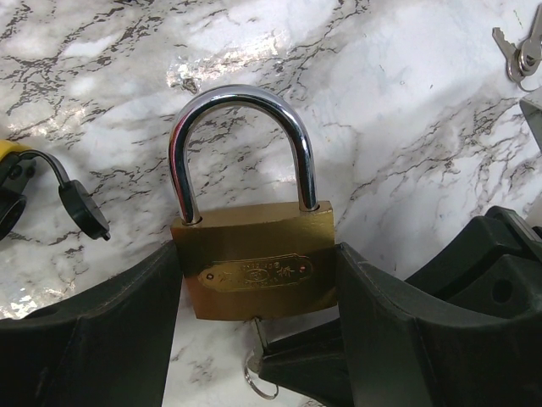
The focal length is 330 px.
- viewer distance to the spot at pixel (160, 108): 13.7 centimeters
- the spot at pixel (284, 40) camera depth: 15.0 centimeters
- measured depth of the spot at pixel (292, 69): 15.4 centimeters
- the spot at pixel (330, 142) depth: 17.0 centimeters
- farther item, the spot at pixel (353, 350) vs the spot at pixel (106, 375): The spot at pixel (353, 350)
- the spot at pixel (330, 142)–the spot at pixel (106, 375) distance: 13.7 centimeters
- depth of the spot at pixel (27, 191): 12.6 centimeters
- measured distance the spot at pixel (284, 40) to the spot at pixel (27, 191): 12.4 centimeters
